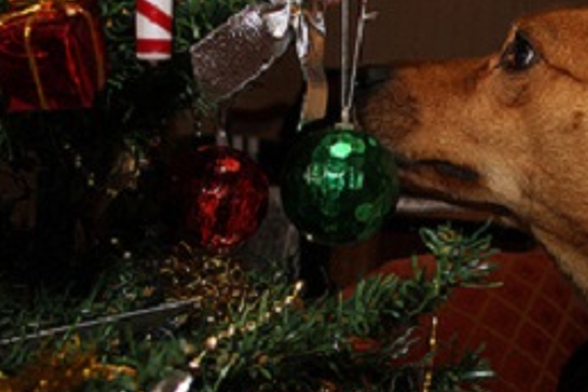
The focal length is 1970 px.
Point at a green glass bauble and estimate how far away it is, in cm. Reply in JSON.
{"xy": [338, 185], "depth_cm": 114.0}
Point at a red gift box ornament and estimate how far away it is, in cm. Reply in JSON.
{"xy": [51, 53], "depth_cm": 102.9}
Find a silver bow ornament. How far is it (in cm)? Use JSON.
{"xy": [274, 30], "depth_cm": 114.1}
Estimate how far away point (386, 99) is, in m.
1.525
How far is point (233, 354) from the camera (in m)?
1.065
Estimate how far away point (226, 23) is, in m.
1.139
